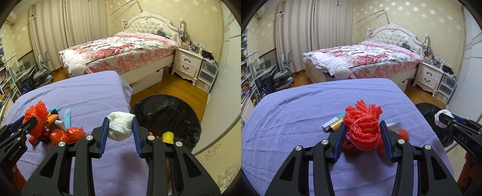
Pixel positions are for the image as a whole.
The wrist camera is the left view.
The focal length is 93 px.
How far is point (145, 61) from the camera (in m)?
0.964
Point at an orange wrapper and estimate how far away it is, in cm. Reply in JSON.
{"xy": [52, 118], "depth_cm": 19.0}
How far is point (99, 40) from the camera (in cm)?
173.0
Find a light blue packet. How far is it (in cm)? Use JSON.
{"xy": [68, 117], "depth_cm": 22.2}
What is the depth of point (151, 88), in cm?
131.7
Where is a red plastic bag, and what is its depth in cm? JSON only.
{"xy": [67, 135], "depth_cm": 15.1}
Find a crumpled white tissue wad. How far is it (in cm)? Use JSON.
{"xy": [120, 126], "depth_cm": 10.3}
